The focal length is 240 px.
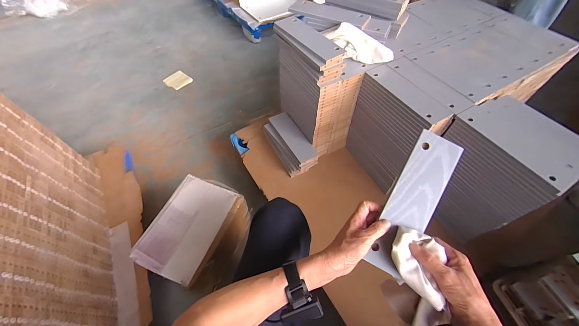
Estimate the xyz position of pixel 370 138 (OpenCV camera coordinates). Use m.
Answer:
(0.294, -0.091, 0.883)

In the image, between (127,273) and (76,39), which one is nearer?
(127,273)

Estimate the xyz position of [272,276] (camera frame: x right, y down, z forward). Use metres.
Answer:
(-0.028, 0.189, 0.404)

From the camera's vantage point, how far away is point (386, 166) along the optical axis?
859 millimetres

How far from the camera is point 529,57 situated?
2.411ft

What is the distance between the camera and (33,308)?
1.615ft

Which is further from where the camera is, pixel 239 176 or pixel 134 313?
pixel 239 176

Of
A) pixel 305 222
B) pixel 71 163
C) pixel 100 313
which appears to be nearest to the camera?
pixel 305 222

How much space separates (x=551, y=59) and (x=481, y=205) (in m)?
0.487

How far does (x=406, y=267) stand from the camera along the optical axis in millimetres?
389

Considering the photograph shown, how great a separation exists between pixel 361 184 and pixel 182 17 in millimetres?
1920

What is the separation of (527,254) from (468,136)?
0.614 meters

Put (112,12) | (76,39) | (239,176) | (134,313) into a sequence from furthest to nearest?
(112,12) → (76,39) → (239,176) → (134,313)

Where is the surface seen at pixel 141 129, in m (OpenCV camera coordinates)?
(-0.795, -0.178, 1.310)

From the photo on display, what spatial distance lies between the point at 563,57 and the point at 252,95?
1.236 meters

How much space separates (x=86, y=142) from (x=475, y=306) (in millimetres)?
1590

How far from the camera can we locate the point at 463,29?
2.798 feet

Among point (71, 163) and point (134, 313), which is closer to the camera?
point (134, 313)

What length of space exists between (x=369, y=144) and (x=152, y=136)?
1.098 meters

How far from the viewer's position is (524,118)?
76.8cm

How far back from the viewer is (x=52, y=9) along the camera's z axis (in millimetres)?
1898

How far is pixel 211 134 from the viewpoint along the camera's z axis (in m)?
1.288

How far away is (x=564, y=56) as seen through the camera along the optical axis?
2.367ft
